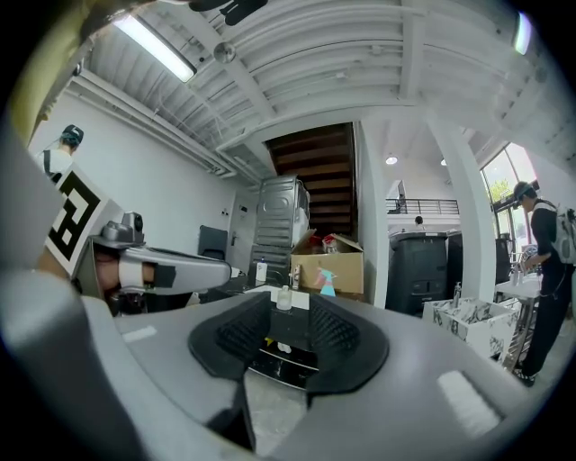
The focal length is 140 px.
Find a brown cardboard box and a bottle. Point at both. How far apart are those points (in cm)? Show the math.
Brown cardboard box: at (346, 265), depth ≈ 86.5 cm
Bottle: at (261, 267), depth ≈ 105.9 cm
Difference across the image ≈ 62.0 cm
Depth difference = 105.9 - 86.5 = 19.4 cm
Straight-line distance = √(difference across the image² + depth difference²) = √(62.0² + 19.4²) = 65.0 cm
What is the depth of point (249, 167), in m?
2.430
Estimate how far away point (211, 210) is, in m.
2.563
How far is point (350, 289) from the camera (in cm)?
84.6
